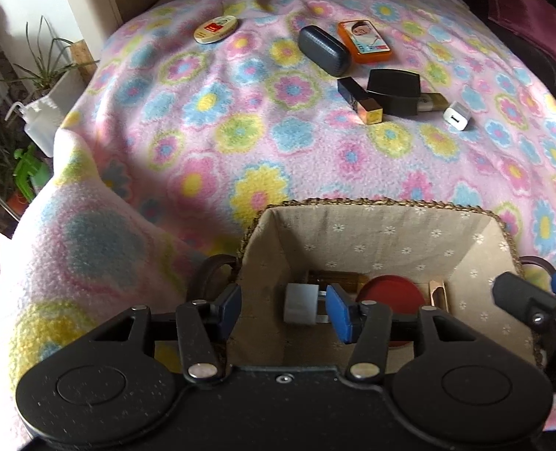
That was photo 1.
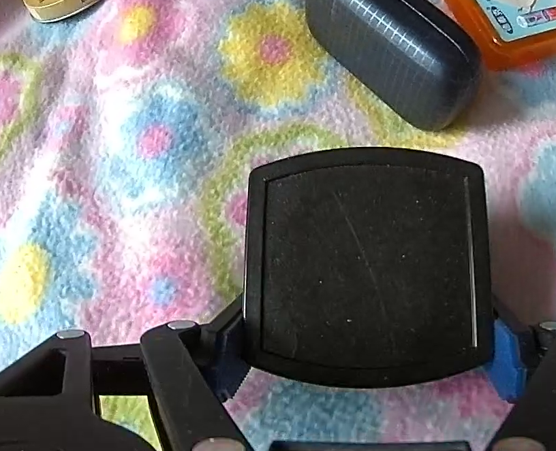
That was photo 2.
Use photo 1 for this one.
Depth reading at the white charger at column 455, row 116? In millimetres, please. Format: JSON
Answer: {"result_mm": 281}
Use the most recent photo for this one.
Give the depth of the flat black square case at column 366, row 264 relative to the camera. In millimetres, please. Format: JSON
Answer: {"result_mm": 123}
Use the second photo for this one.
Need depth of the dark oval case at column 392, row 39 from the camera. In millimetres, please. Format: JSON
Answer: {"result_mm": 180}
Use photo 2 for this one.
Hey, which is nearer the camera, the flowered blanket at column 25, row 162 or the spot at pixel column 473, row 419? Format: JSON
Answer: {"result": "spot at pixel column 473, row 419"}
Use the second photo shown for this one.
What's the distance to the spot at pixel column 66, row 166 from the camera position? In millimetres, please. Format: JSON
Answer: {"result_mm": 194}
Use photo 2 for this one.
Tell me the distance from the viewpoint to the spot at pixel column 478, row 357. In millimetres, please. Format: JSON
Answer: {"result_mm": 114}
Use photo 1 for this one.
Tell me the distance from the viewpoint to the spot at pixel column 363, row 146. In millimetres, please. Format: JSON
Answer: {"result_mm": 252}
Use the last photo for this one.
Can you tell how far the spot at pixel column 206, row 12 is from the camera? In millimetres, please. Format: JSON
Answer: {"result_mm": 227}
